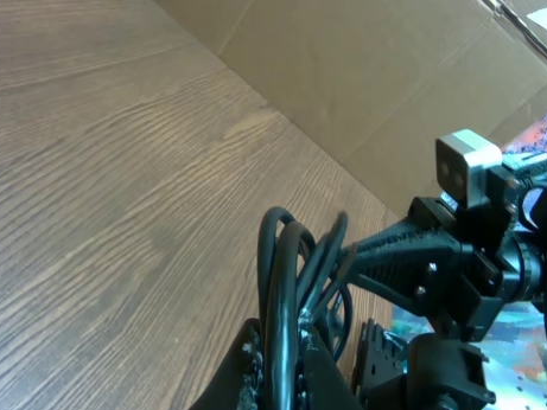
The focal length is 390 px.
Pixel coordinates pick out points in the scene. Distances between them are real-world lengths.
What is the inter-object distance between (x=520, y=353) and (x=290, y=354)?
1.186 meters

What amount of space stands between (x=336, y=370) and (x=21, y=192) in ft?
1.435

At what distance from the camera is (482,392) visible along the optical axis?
358 millimetres

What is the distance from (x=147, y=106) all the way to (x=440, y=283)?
1.724 feet

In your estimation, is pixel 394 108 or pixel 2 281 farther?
pixel 394 108

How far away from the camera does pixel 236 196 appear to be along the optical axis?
613mm

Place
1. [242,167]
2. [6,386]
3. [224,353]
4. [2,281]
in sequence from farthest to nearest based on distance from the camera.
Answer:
[242,167] → [224,353] → [2,281] → [6,386]

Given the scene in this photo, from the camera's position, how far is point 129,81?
0.639 m

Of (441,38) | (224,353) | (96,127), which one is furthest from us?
(441,38)

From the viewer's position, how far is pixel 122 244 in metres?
0.439

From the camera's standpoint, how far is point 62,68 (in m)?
0.563

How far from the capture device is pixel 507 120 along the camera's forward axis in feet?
2.452

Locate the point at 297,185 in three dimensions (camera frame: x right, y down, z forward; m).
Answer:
(0.047, -0.038, 0.742)

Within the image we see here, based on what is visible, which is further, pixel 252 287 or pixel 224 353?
pixel 252 287

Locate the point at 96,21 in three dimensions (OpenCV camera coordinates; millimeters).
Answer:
(-312, -324, 688)

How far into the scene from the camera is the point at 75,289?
14.87 inches

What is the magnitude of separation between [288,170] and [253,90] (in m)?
0.247

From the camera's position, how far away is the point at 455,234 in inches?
10.41

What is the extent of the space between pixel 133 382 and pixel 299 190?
0.461 metres

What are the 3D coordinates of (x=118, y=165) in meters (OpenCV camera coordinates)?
(-0.202, -0.052, 0.508)

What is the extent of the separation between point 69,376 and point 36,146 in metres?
0.267

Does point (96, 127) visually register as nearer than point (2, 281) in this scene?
No

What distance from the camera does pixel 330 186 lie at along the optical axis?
32.21 inches
